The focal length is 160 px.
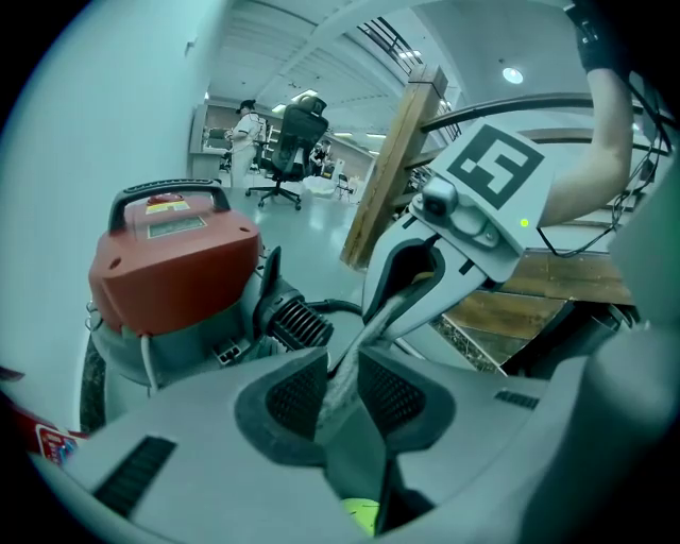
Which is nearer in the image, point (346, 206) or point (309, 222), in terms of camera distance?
point (309, 222)

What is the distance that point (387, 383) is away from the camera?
0.073 m

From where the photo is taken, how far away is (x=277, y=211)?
1.517m

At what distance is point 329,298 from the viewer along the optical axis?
29.69 inches

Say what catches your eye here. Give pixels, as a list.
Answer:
- strip (342,386)
- vacuum (175,271)

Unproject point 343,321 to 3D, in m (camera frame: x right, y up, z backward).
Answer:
(0.017, -0.216, -0.662)

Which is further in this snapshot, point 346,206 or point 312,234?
point 346,206

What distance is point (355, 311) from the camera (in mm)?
717

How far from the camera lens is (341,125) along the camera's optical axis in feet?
13.687

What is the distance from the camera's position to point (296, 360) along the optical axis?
0.072 m

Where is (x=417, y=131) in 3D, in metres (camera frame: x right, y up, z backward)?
(0.384, 0.694, -0.602)

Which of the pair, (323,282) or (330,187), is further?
(330,187)

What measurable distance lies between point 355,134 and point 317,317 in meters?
6.220

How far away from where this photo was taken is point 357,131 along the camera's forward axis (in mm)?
4205

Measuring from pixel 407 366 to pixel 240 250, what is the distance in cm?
15.7

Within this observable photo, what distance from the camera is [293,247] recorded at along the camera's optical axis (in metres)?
1.044

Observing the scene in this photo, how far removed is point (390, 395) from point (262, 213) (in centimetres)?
162.5

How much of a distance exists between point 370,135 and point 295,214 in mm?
4720
